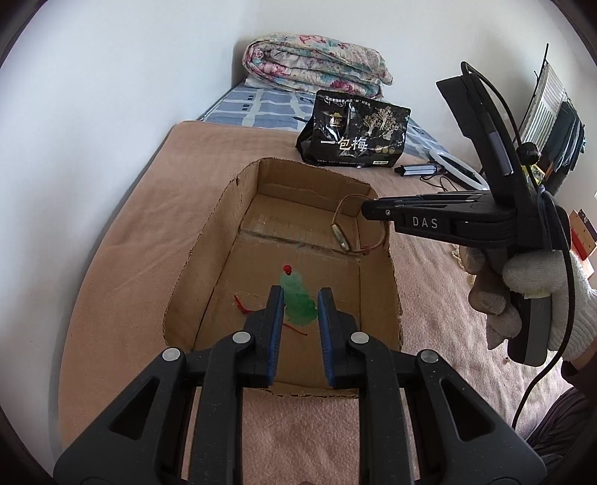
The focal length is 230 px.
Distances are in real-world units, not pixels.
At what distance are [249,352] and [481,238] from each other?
0.122m

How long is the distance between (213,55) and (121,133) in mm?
538

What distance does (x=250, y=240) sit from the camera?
0.271 metres

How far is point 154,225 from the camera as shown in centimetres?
26.1

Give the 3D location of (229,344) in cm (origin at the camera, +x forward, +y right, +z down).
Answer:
(7.2, -2.5, 3.9)

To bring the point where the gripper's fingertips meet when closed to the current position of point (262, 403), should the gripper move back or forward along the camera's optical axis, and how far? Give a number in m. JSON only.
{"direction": "forward", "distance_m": 0.027}

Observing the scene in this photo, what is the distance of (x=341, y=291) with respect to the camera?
24.5 centimetres

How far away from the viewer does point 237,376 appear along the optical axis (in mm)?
60

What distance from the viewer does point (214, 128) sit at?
18.23 inches

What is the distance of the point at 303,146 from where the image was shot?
433 millimetres

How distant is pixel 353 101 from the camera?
0.371 meters

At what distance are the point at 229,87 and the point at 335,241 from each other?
96.6cm

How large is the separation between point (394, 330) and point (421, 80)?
1.869 metres

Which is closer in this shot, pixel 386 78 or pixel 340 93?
pixel 340 93

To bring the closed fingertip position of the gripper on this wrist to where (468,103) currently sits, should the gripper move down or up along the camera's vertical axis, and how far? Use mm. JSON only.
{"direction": "up", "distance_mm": 109}

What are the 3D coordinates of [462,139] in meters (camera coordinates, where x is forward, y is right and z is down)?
(1.597, 1.502, -0.878)

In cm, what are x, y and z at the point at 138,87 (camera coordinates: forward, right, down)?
(25.1, -26.7, -24.5)

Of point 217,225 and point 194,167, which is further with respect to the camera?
point 194,167

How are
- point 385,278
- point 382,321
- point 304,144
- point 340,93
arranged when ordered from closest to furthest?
point 382,321, point 385,278, point 340,93, point 304,144

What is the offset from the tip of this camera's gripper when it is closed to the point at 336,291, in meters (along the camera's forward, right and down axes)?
(0.114, 0.041, 0.027)

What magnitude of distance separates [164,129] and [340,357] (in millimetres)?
520

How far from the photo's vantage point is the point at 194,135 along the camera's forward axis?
427 millimetres

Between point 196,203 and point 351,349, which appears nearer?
point 351,349

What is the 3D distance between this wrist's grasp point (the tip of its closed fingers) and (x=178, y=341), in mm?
102

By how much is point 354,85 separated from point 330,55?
20.9 cm

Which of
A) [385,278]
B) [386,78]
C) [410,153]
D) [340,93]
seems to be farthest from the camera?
[386,78]

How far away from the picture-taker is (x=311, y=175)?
0.307 metres
